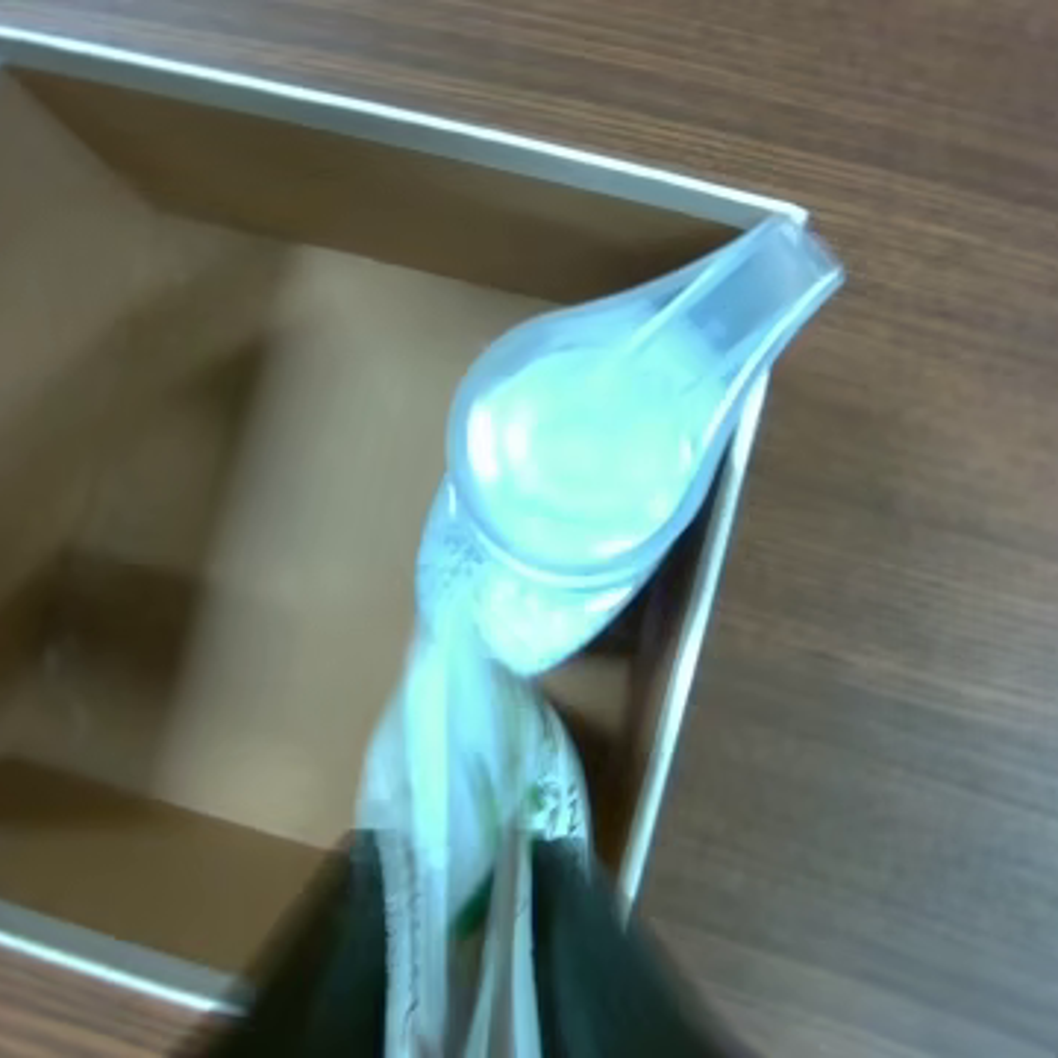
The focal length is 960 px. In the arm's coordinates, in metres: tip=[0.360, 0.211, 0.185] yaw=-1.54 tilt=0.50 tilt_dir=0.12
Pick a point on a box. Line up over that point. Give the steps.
Box: at (218, 260)
Where the gripper would land: (518, 684)
Offset right in the picture ~ -0.094 m
Offset up in the picture ~ 0.132 m
Picture right, in the arm's axes = (cos(yaw), sin(yaw)) = (cos(-1.54), sin(-1.54)) = (0.031, -1.000)
Picture up, in the arm's axes = (-sin(yaw), cos(yaw)) = (1.000, 0.031)
Move = offset right * picture right + offset up * picture up = -0.094 * (0.031, -1.000) + 0.132 * (1.000, 0.031) = (0.129, 0.098) m
Goal = tip + move = (0.360, 0.211) + (0.129, 0.098) = (0.489, 0.309) m
Length of the move = sqrt(0.129**2 + 0.098**2) = 0.162 m
Lined up to begin with (within 0.02 m)? 0.162 >= 0.02, so no
